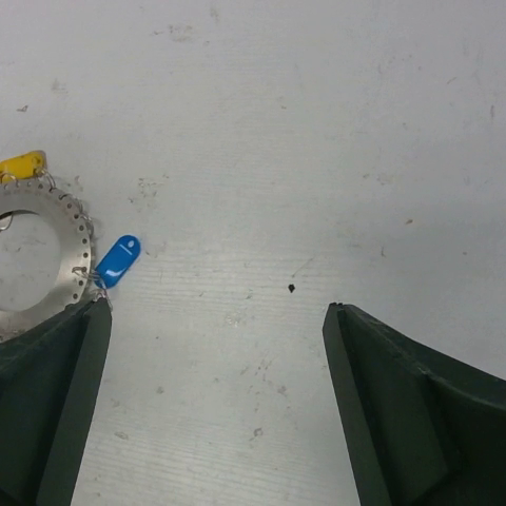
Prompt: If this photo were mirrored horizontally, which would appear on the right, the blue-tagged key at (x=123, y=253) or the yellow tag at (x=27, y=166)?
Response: the yellow tag

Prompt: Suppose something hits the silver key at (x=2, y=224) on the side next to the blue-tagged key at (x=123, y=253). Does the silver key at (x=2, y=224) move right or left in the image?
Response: left

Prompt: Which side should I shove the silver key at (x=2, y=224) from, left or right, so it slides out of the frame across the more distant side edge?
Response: left

